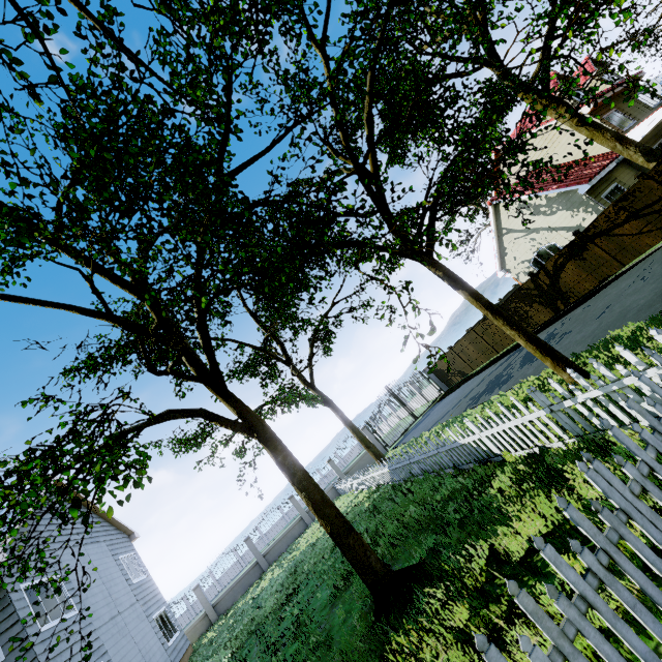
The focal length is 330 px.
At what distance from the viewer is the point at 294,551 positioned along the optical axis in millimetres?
16953

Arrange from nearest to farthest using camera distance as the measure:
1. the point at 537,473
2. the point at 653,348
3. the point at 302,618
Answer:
the point at 537,473, the point at 653,348, the point at 302,618

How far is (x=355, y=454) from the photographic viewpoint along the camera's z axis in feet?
161

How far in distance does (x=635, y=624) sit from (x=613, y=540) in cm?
68

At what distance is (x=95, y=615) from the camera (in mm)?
11273

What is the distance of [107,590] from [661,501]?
17552mm

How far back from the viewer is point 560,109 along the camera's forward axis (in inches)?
516

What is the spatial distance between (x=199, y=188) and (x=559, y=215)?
760 inches

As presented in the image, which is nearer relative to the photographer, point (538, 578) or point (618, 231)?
point (538, 578)

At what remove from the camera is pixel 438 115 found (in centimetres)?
769

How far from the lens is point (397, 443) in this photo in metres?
23.7

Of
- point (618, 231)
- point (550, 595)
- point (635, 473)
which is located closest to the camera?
point (550, 595)

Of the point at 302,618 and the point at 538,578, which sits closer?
the point at 538,578

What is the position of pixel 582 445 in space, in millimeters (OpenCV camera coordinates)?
(3502, 1589, 4602)

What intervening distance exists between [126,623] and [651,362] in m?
18.2

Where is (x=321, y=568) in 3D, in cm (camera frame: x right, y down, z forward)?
(-31, 751, 1048)

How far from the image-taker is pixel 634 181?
17172 mm

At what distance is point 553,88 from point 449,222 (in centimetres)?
5280

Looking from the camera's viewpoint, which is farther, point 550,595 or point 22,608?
point 22,608

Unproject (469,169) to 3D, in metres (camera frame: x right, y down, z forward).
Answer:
(2.25, -2.64, 5.39)

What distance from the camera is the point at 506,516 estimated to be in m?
4.68

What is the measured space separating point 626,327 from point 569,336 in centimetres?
416

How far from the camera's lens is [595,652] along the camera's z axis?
2.40m
